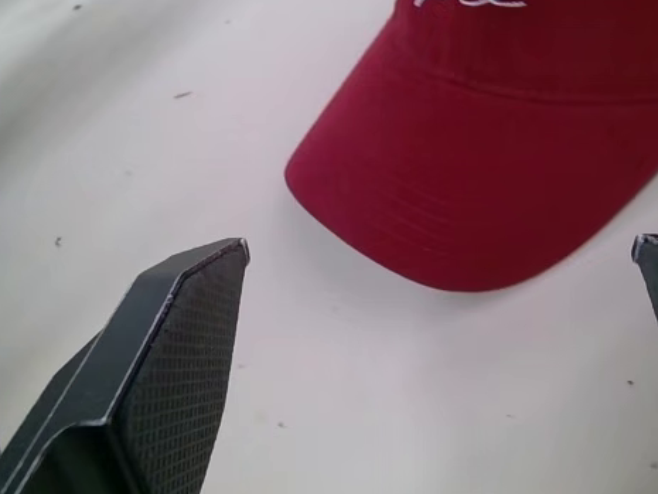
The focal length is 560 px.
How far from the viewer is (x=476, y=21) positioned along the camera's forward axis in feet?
0.624

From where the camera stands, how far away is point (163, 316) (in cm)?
7.0

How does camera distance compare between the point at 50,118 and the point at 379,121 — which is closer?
the point at 379,121

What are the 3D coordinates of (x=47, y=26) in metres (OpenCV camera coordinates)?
(-0.236, -0.186, 0.469)

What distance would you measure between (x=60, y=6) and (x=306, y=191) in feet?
1.246

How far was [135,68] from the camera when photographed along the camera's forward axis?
37.8 centimetres

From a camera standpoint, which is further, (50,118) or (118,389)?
(50,118)

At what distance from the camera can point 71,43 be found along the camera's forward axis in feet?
1.421

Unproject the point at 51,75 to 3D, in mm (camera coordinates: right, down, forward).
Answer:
(-206, -128, 417)

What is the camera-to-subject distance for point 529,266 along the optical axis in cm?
18.5

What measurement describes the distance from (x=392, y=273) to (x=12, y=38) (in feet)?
1.463

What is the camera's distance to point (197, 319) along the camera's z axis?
0.255 ft

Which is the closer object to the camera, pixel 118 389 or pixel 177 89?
pixel 118 389

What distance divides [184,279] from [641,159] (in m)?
0.171

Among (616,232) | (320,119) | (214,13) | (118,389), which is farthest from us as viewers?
(214,13)

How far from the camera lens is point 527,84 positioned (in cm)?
19.4

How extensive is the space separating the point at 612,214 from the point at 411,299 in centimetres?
7.5

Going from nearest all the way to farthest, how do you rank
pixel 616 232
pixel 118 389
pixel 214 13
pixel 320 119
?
pixel 118 389, pixel 616 232, pixel 320 119, pixel 214 13

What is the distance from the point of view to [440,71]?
21.0cm

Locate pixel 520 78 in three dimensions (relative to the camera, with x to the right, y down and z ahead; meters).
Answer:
(0.069, -0.060, 0.194)

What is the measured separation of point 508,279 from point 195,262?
0.131m

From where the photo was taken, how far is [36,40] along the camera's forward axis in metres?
0.461
